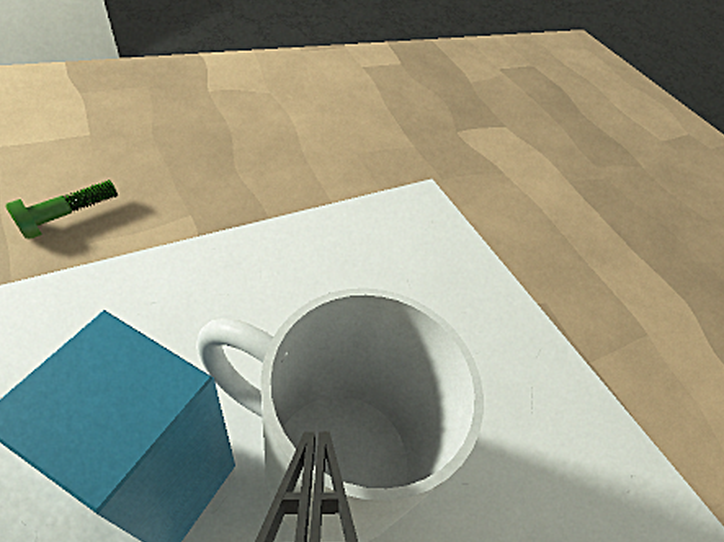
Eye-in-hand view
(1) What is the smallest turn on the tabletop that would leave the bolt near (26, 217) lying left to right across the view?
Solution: 41 deg
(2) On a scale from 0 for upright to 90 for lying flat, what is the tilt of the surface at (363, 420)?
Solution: 90 deg
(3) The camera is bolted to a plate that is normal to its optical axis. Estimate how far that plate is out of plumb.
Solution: 51 deg
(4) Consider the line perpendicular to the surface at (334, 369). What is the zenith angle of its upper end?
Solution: 90 deg
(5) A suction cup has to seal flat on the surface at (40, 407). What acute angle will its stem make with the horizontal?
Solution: 90 deg
